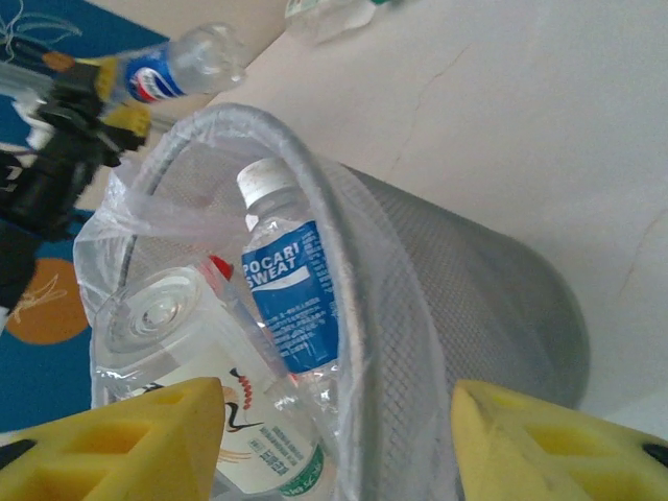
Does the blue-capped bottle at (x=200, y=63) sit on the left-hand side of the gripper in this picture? Yes.
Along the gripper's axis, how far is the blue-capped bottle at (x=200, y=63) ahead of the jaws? ~36.7 cm.
